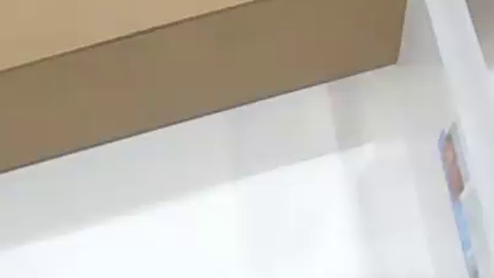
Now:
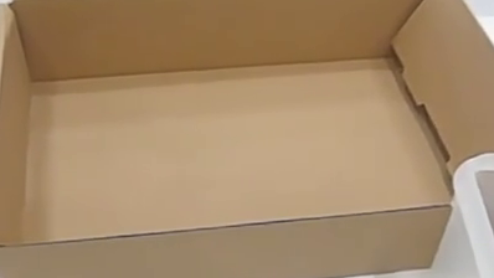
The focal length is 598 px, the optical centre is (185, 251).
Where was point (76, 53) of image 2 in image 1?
out of view
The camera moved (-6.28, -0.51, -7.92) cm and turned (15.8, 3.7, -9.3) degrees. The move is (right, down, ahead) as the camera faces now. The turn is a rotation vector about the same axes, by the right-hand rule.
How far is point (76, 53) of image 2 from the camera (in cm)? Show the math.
Same point in image 1: out of view, so can't triangulate
Depth by eye ≈ 43.2 cm
